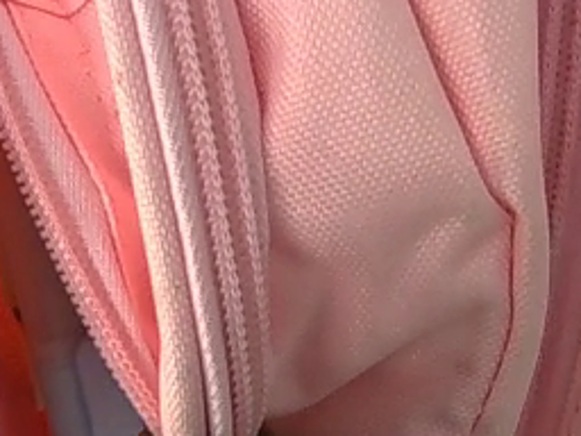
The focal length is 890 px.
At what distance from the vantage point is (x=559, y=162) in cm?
14.3

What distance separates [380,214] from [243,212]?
0.76 inches

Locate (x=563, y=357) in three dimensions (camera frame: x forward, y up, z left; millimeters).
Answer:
(149, -24, -46)

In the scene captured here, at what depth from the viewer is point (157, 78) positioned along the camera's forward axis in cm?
10.8

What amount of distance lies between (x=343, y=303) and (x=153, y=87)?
0.127 feet

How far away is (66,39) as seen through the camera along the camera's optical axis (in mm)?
133

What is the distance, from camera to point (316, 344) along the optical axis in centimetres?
12.4

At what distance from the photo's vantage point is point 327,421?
0.437 ft

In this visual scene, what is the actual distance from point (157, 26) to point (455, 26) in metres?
0.039

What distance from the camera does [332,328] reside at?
12.4 cm

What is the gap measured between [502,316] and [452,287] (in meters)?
0.012

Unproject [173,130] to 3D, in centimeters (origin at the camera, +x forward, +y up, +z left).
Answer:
(10.8, 1.0, 1.4)

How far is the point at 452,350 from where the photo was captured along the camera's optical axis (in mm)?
134

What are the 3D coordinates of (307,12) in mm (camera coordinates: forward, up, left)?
(115, 25, -2)

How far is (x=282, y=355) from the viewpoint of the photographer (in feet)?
0.406

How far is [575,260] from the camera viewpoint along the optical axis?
147mm

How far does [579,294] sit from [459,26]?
2.10 inches
